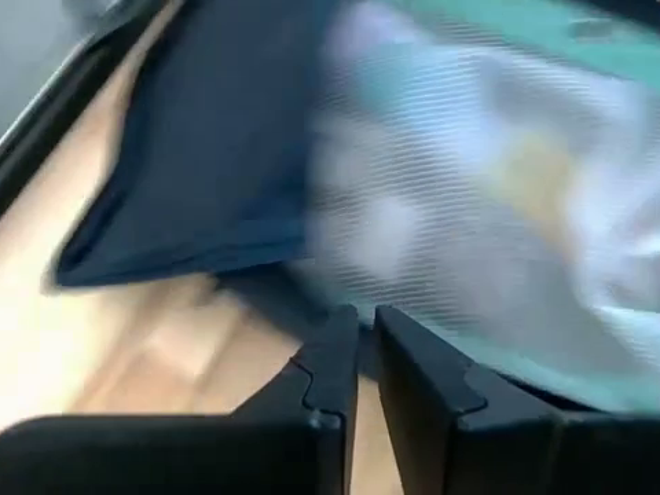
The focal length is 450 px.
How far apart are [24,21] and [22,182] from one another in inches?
5.96

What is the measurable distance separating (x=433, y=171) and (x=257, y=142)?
9.9 cm

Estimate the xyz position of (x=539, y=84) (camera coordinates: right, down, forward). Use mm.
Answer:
(111, -87, 236)

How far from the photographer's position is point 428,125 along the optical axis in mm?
237

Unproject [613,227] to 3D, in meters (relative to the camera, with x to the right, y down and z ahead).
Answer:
(0.141, -0.010, 0.220)

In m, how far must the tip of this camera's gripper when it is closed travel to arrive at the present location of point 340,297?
0.131

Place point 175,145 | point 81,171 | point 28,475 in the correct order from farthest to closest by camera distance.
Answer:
point 81,171, point 175,145, point 28,475

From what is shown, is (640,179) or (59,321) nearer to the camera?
(640,179)

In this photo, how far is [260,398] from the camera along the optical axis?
63 millimetres

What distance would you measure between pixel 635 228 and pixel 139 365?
0.967ft

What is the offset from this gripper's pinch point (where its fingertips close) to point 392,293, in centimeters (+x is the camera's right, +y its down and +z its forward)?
(2.2, 0.4, 12.1)

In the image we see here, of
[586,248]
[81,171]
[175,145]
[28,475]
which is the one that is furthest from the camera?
[81,171]

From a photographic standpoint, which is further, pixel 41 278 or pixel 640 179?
pixel 41 278

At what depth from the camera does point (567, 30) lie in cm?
24.7

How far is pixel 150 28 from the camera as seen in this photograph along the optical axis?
1.204 ft

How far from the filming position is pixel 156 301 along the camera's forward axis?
0.296m

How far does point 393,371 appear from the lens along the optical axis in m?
0.088

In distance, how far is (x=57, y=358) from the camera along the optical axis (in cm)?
29.2

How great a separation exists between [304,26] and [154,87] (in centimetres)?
10.2

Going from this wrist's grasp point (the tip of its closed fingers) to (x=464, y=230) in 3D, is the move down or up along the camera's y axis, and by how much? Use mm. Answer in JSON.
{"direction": "up", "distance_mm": 29}

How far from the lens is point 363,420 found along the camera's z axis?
265mm

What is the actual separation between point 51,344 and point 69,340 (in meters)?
0.013

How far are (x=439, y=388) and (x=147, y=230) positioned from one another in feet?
0.745

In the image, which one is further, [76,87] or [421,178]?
[76,87]

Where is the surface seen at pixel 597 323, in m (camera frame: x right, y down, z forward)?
(0.127, 0.036, 0.210)

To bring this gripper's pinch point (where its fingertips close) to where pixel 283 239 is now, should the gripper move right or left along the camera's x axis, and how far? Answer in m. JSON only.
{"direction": "left", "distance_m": 0.034}

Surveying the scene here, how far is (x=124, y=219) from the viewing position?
26.4cm
